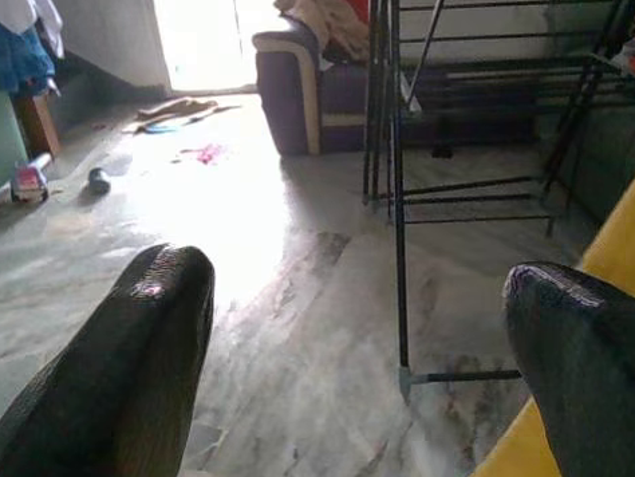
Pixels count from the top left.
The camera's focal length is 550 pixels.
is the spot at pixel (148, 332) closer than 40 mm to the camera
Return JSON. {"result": false}
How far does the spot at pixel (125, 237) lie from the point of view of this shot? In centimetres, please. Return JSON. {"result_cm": 169.2}
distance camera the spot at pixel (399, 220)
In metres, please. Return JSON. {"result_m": 1.025}
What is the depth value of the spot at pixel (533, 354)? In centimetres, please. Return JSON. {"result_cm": 9.2}
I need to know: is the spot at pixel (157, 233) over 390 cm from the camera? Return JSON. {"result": false}
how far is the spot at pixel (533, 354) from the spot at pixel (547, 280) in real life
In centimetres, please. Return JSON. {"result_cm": 1.3}
